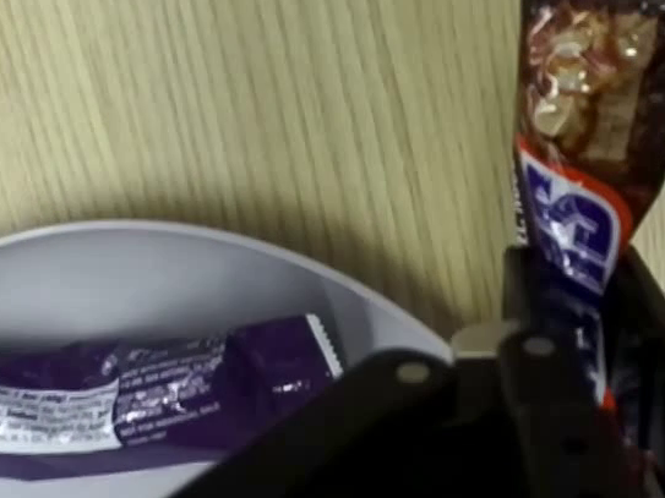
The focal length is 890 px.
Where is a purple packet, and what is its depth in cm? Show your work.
Pixel: (90, 408)
Opposite edges: (86, 344), (96, 474)
Apparent size = √((96 - 86)² + (474 - 344)²) = 130 px
Real size ≈ 3.6 cm
Depth = focal length · real size / apparent size = 890 · 3.6 / 130 = 24.6 cm
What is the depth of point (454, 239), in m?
0.244
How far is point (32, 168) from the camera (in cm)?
25.8
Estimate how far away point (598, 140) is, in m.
0.143
